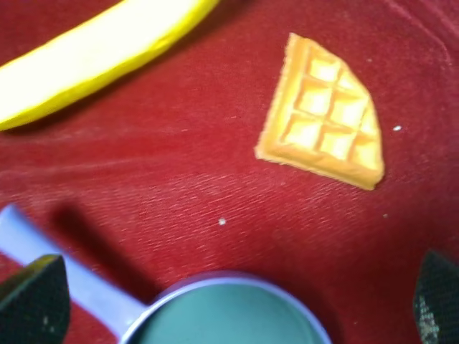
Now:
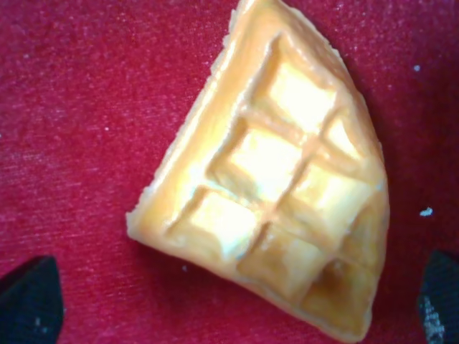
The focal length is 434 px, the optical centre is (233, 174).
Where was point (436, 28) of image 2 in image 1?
[373, 41]
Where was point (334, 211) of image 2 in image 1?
[352, 115]
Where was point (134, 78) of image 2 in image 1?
[243, 89]
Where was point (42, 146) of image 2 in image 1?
[205, 130]
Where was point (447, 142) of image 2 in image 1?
[395, 91]
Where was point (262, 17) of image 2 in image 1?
[301, 42]
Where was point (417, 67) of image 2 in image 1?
[370, 60]
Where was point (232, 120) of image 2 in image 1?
[299, 81]
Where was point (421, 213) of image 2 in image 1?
[394, 129]
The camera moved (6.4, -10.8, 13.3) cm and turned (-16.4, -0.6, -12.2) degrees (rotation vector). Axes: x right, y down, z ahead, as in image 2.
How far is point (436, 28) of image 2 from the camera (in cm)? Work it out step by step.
Same point in image 1: (373, 41)
Lens distortion: small
Without the rotation = (373, 41) rotated by (16.4, 0.6, 12.2) degrees = (440, -72)
Shift in y = -72 - 28 = -100 px
Pixels from centre = -72 - 174 = -246 px
Depth = (focal length * move down - pixels from centre * move ahead) / shift = (434 * (-10.8) - (-246) * 13.3) / (-100) = (-4687.2 - (-3271.8)) / (-100) = -1415.4 / (-100) = 14.2 cm
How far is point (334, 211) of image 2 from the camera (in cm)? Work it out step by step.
Same point in image 1: (352, 115)
Lens distortion: small
Without the rotation = (352, 115) rotated by (16.4, 0.6, 12.2) degrees = (391, 11)
Shift in y = 11 - 211 = -200 px
Pixels from centre = 11 - 174 = -163 px
Depth = (focal length * move down - pixels from centre * move ahead) / shift = (434 * (-10.8) - (-163) * 13.3) / (-200) = (-4687.2 - (-2167.9)) / (-200) = -2519.3 / (-200) = 12.6 cm
